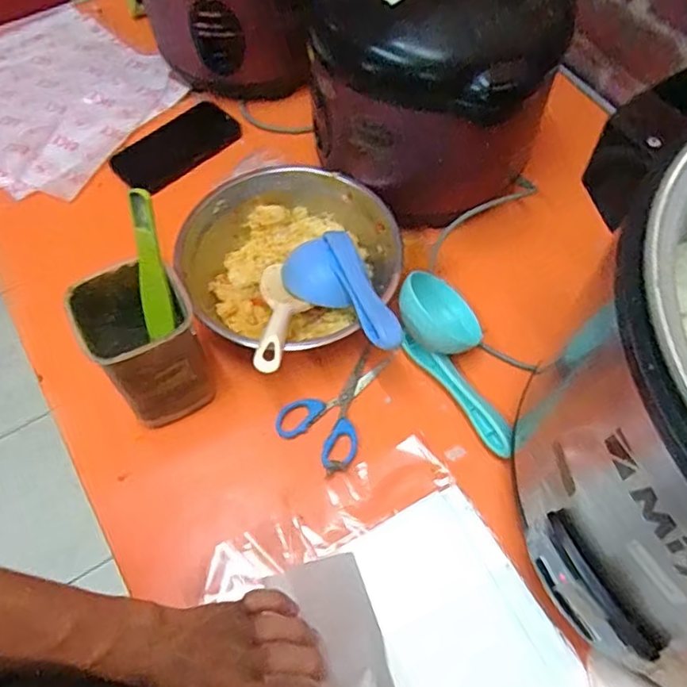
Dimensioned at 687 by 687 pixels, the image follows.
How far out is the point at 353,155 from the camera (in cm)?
65.2

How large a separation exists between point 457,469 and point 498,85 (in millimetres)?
359

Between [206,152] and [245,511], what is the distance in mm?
464

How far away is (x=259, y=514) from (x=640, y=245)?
0.404 m

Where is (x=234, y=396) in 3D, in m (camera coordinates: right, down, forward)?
(-0.111, 0.053, 0.613)

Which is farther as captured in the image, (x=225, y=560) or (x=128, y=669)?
(x=225, y=560)

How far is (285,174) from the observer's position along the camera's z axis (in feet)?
2.233

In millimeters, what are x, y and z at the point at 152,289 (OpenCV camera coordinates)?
(-174, -49, 550)

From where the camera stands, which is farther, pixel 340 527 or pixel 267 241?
pixel 267 241

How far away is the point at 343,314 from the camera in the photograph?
0.653 m

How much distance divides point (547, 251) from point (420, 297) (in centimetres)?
17.4

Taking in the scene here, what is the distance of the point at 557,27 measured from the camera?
0.546m

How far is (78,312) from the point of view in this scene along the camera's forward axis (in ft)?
1.761

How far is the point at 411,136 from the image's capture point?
0.594 meters

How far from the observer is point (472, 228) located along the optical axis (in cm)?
69.8

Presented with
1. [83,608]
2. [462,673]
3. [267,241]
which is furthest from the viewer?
[267,241]

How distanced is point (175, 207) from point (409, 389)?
1.263 feet

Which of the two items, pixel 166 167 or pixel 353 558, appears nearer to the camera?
pixel 353 558

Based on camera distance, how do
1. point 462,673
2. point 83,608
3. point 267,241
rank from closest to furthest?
point 83,608
point 462,673
point 267,241

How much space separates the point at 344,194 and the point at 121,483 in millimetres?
384

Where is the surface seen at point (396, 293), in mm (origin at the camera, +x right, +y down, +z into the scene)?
(53, -51, 613)

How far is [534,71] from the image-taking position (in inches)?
21.45

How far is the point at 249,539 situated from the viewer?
0.561 metres
